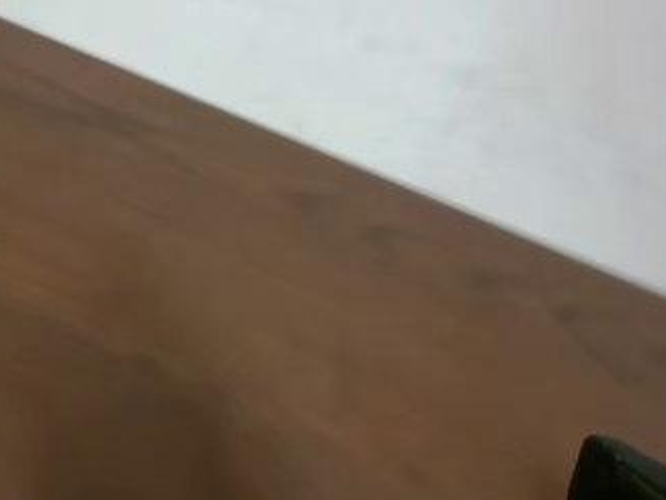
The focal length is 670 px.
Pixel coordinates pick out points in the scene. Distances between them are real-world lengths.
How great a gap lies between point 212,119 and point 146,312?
0.934 feet

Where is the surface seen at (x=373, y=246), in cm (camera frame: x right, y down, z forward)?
(3.7, -0.3, 66.4)

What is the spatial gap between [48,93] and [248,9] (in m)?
0.23

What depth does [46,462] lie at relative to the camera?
0.40 m

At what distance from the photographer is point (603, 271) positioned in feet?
2.52

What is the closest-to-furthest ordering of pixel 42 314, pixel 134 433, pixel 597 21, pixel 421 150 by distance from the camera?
pixel 134 433, pixel 42 314, pixel 597 21, pixel 421 150

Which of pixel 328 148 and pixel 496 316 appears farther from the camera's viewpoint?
pixel 328 148

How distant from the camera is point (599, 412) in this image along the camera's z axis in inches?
24.14

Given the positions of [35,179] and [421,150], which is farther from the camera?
[421,150]

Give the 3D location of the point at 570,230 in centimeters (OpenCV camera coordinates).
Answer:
(24.8, -2.1, 74.8)

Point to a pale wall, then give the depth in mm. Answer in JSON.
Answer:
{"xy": [441, 54], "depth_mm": 655}

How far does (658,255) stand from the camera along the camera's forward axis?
0.74 m

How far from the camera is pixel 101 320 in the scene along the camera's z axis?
0.49 meters

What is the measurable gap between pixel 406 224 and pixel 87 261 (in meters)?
0.33

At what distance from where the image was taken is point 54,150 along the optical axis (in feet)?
1.98

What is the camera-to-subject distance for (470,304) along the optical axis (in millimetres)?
654

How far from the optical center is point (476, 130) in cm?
69.7

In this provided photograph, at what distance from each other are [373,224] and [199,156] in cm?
19.0
